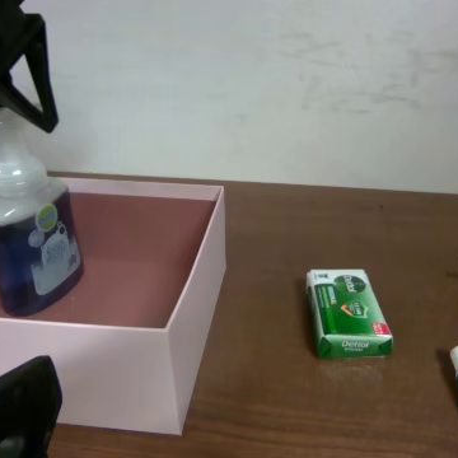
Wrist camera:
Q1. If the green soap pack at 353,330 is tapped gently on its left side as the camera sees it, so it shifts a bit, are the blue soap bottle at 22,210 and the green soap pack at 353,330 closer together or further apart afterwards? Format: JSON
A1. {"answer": "further apart"}

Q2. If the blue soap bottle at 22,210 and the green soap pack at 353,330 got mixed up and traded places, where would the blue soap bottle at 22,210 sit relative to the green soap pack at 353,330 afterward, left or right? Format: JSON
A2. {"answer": "right"}

